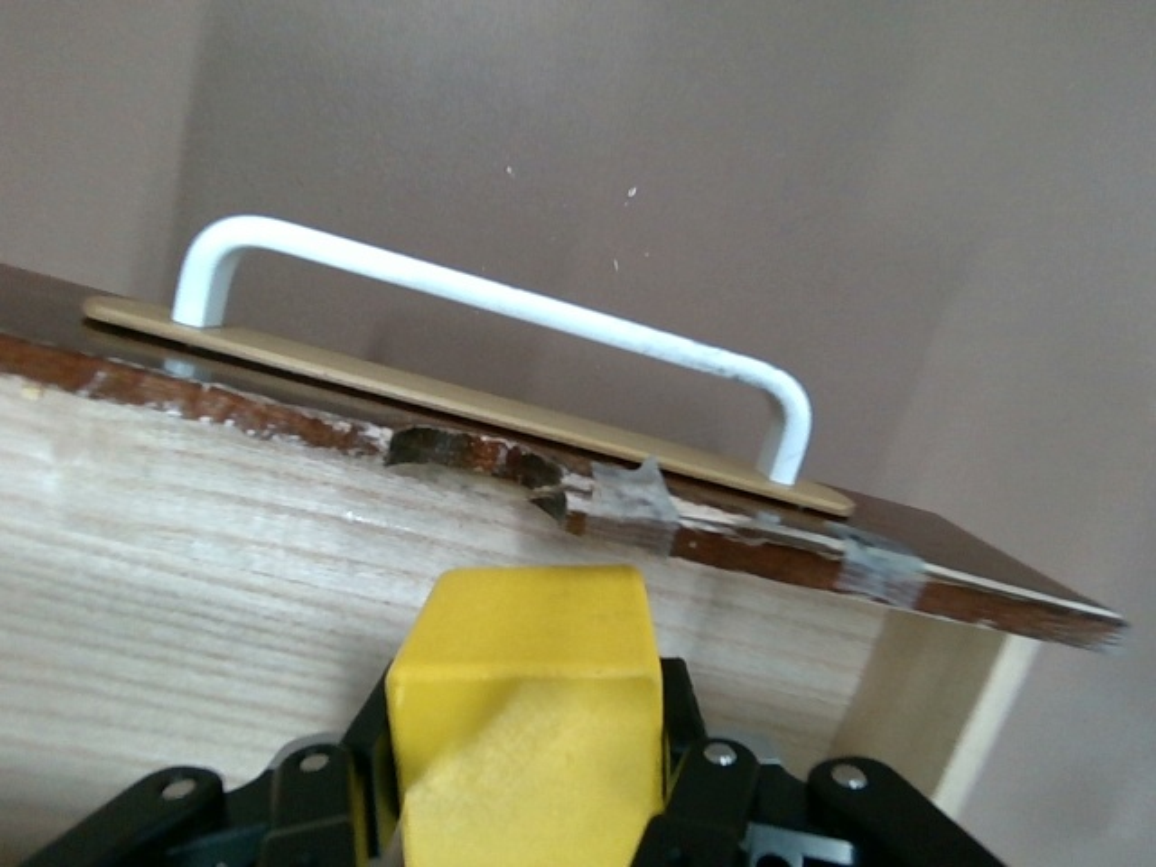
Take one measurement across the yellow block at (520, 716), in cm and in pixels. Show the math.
Real span ≈ 4.9 cm
Endpoints: (389, 716), (661, 716)
Apparent span = 661 − 389 = 272 px
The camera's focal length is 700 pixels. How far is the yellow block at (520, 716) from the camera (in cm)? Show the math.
Distance from the camera = focal length × real span ÷ apparent span = 700 × 4.9 ÷ 272 = 12.6 cm
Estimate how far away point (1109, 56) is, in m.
0.316
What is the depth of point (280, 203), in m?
0.304
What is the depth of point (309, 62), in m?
0.289
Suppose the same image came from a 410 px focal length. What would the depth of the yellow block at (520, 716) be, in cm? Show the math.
Distance from the camera = focal length × real span ÷ apparent span = 410 × 4.9 ÷ 272 = 7.4 cm
